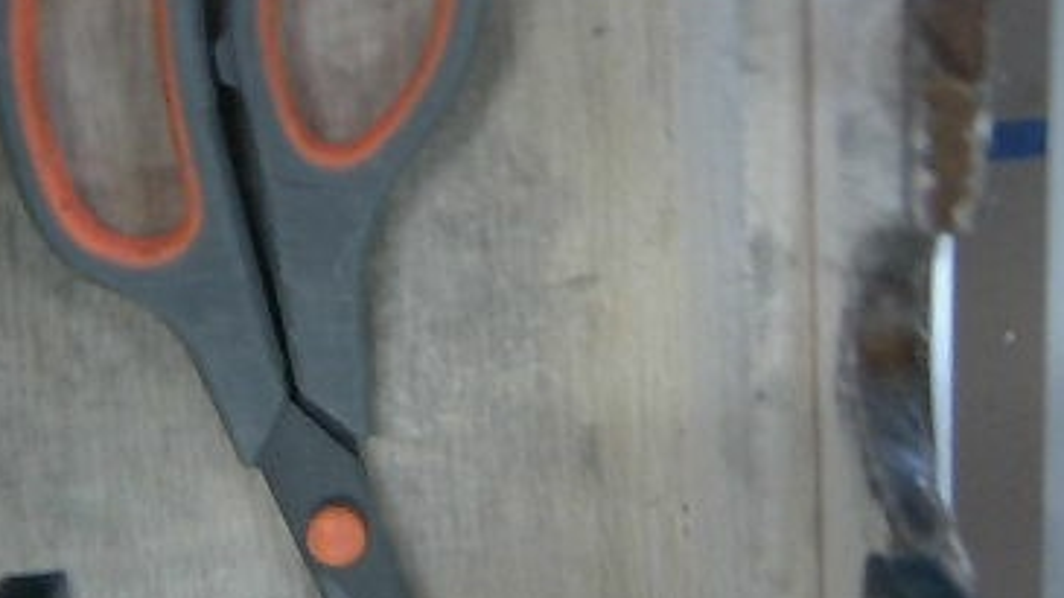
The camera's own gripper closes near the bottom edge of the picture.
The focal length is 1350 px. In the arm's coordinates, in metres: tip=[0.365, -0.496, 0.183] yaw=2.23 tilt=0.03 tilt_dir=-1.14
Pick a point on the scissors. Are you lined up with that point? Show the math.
Scissors: at (252, 284)
Going straight down, the gripper lands at: (445, 411)
Gap right in the image ≈ -0.031 m
Gap up in the image ≈ 0.024 m
Image right, in the arm's axes = (cos(yaw), sin(yaw)) = (cos(2.23), sin(2.23)) = (-0.612, 0.790)
Image up, in the arm's axes = (-sin(yaw), cos(yaw)) = (-0.790, -0.612)
Move = gap right * image right + gap up * image up = -0.031 * (-0.612, 0.790) + 0.024 * (-0.790, -0.612) = (0.000, -0.039) m
Target = tip + move = (0.365, -0.496) + (0.000, -0.039) = (0.365, -0.535) m
Length of the move = sqrt(0.000^2 + (-0.039)^2) = 0.039 m
Lined up (within 0.02 m)? 0.039 >= 0.02, so no
